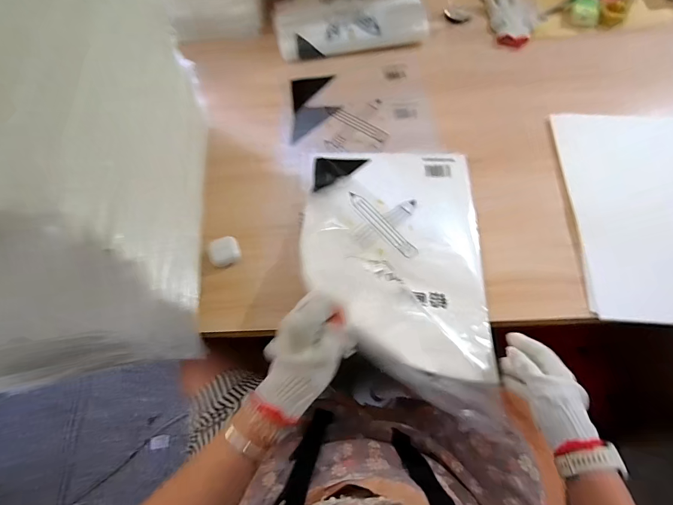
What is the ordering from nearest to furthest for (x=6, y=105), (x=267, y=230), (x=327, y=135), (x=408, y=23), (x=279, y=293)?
(x=6, y=105), (x=279, y=293), (x=267, y=230), (x=327, y=135), (x=408, y=23)

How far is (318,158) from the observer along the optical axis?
0.695 m

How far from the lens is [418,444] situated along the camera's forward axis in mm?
557

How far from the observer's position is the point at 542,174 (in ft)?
2.255

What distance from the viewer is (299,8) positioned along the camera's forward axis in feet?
2.922

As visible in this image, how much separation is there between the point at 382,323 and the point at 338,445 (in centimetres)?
20.8

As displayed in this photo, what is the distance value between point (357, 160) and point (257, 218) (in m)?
0.222

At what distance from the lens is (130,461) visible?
130.6 cm

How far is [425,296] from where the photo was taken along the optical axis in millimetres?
569

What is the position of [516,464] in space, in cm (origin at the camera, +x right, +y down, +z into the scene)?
(25.2, 29.6, 50.6)

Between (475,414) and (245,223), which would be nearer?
(475,414)

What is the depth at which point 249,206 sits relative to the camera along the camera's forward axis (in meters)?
0.662

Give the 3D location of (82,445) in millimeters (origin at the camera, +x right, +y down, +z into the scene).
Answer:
(-961, 730, 1366)

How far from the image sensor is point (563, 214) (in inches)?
24.82

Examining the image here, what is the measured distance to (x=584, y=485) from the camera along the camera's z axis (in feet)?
1.261

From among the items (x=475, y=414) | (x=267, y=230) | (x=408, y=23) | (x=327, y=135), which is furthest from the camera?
(x=408, y=23)

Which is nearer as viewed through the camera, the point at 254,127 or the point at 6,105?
the point at 6,105

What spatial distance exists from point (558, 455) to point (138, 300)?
1.639 feet

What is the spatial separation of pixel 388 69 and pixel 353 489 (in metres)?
0.804

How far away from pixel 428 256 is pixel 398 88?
0.426 m

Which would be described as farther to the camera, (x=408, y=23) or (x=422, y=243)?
(x=408, y=23)

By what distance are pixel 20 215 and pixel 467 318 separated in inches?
20.83

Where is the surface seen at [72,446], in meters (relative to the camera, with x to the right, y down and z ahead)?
(-0.995, 0.730, 1.363)
